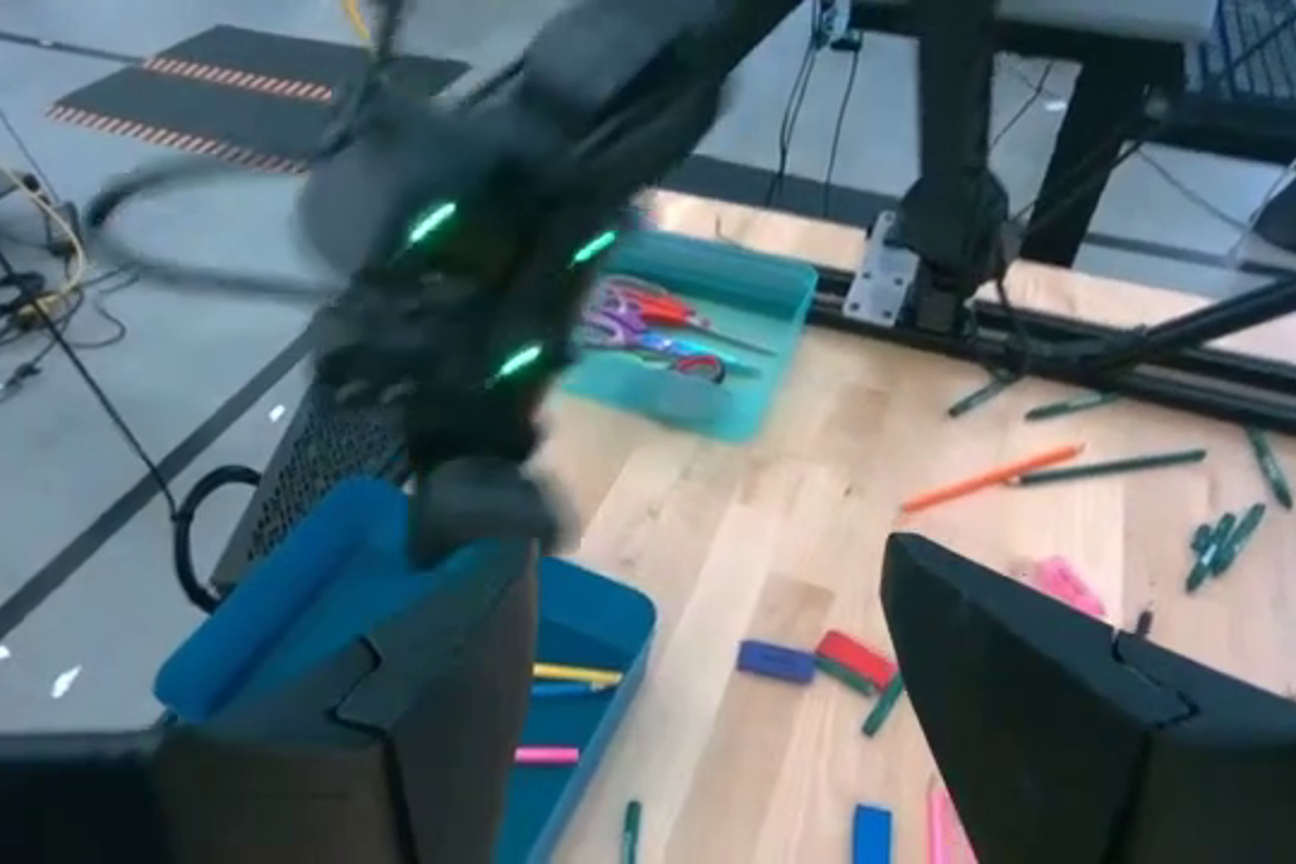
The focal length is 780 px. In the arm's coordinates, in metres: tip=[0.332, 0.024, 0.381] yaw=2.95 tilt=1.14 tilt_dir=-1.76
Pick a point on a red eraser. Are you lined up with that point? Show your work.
Red eraser: pixel (838, 649)
Spot straight below the gripper: below the picture
Offset right in the picture ≈ 0.119 m
Offset up in the picture ≈ 0.206 m
Picture right, in the arm's axes = (cos(yaw), sin(yaw)) = (cos(2.95), sin(2.95)) = (-0.982, 0.190)
Picture up, in the arm's axes = (-sin(yaw), cos(yaw)) = (-0.190, -0.982)
Move = offset right × picture right + offset up × picture up = 0.119 × (-0.982, 0.190) + 0.206 × (-0.190, -0.982) = (-0.156, -0.180) m
Target = tip + move = (0.332, 0.024) + (-0.156, -0.180) = (0.176, -0.156) m
Distance to move = √((-0.156)² + (-0.180)²) = 0.238 m
Lined up (within 0.02 m)? 0.238 ≥ 0.02, so no
